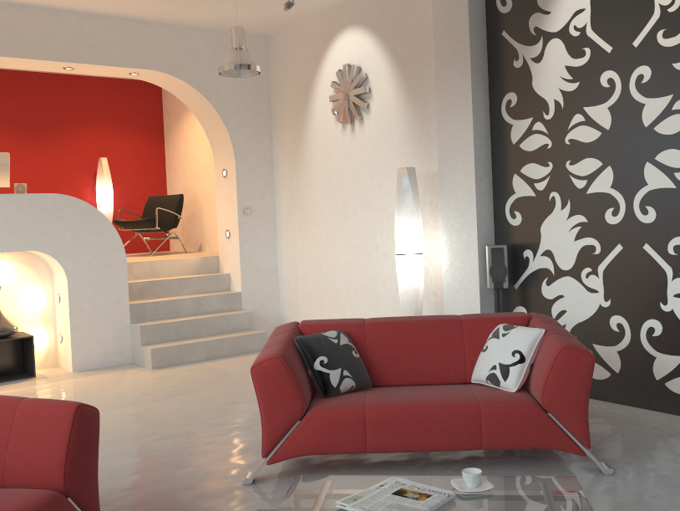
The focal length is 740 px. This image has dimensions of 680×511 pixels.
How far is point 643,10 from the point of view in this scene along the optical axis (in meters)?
4.81

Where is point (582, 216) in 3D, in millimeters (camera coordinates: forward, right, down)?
(5296, 1740, -282)

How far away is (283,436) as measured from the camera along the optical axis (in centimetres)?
391

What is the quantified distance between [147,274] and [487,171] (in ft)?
13.5

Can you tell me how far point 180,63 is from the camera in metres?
7.85

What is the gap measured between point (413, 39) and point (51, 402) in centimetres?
470

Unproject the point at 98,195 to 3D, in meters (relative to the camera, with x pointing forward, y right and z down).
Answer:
(10.13, -3.30, -0.82)

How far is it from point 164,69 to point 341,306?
3.09 meters

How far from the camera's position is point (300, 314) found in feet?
27.3

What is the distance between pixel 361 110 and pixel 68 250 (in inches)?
124

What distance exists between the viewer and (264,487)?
3.89 metres

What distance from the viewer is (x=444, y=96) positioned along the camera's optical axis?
6037 millimetres

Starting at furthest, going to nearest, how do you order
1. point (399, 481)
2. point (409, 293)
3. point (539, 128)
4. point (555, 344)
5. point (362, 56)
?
point (362, 56), point (409, 293), point (539, 128), point (555, 344), point (399, 481)

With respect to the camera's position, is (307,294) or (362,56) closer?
(362,56)

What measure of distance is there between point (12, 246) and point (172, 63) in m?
2.49

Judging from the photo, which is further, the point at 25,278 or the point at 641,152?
the point at 25,278

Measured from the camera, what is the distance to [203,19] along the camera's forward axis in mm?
7657

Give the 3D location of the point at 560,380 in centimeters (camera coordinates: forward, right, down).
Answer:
(379, 113, 64)

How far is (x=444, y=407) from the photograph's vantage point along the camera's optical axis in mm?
3847

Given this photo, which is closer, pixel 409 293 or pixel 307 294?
pixel 409 293

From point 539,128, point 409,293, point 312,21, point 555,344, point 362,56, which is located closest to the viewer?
point 555,344

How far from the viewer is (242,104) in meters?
8.31

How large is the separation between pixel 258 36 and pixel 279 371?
5543 millimetres
